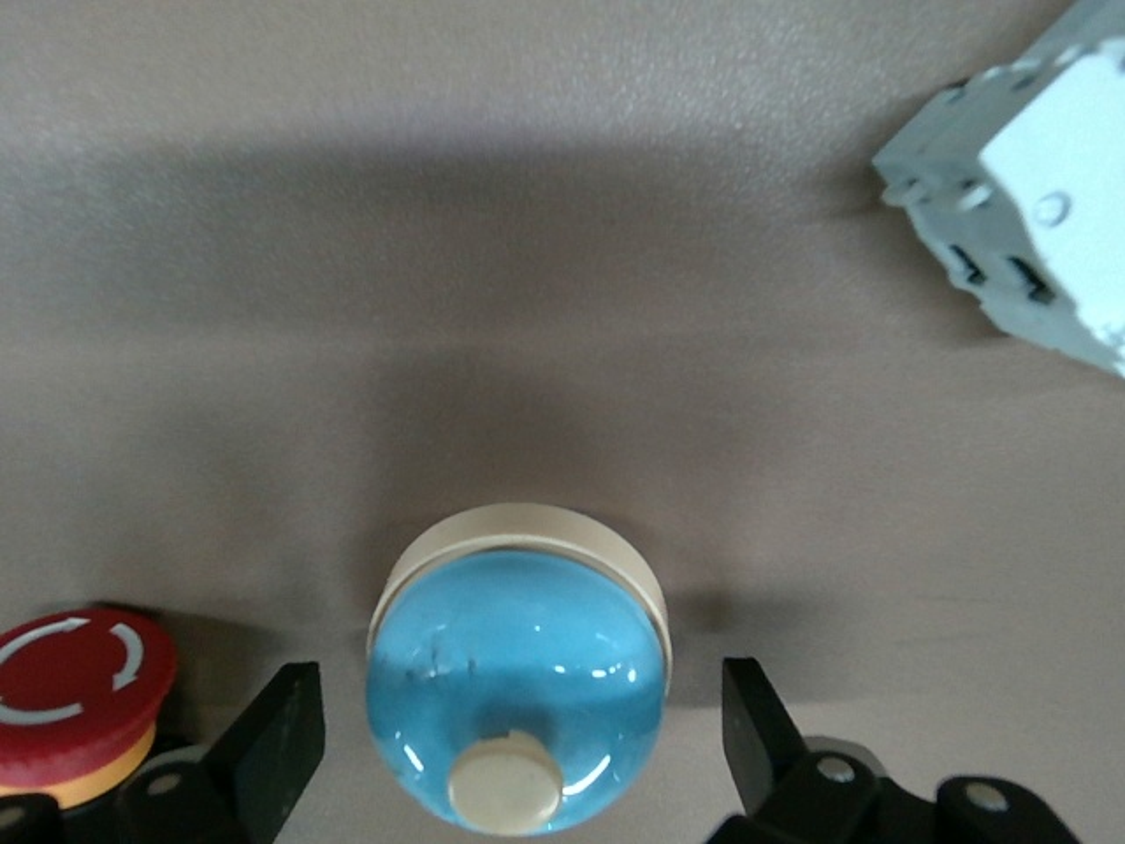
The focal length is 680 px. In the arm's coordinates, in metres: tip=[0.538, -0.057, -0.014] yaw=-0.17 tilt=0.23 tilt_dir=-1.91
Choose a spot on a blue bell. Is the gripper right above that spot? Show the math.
Blue bell: at (519, 686)
Spot straight below the gripper: (521, 672)
Gap right in the image ≈ 0.004 m
Gap up in the image ≈ 0.029 m (measured in the arm's xy plane; from this camera angle, the point appears below the landing spot)
Image right, in the arm's axes = (cos(yaw), sin(yaw)) = (cos(-0.17), sin(-0.17)) = (0.986, -0.169)
Image up, in the arm's axes = (-sin(yaw), cos(yaw)) = (0.169, 0.986)
Move = gap right * image right + gap up * image up = 0.004 * (0.986, -0.169) + 0.029 * (0.169, 0.986) = (0.009, 0.028) m
Goal = tip + move = (0.538, -0.057) + (0.009, 0.028) = (0.547, -0.029) m
Distance to move = sqrt(0.009^2 + 0.028^2) = 0.029 m
Lined up (within 0.02 m)? 0.029 >= 0.02, so no
